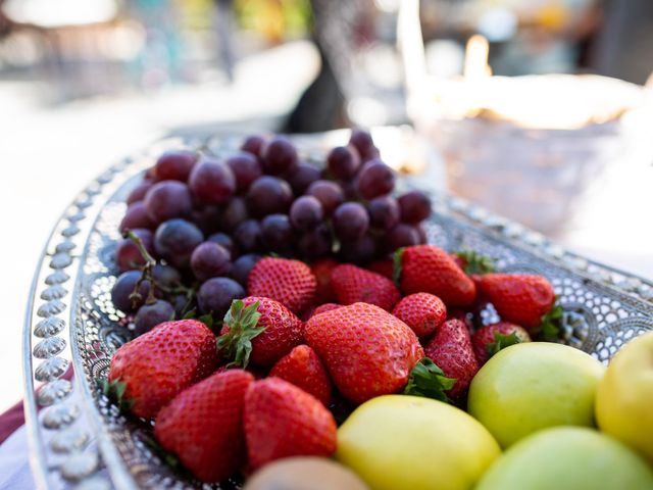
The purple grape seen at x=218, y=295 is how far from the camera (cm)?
36.2

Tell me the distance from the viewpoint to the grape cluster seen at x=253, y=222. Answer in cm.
41.5

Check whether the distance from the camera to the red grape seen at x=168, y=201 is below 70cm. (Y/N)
Y

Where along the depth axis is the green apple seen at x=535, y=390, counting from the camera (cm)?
31.2

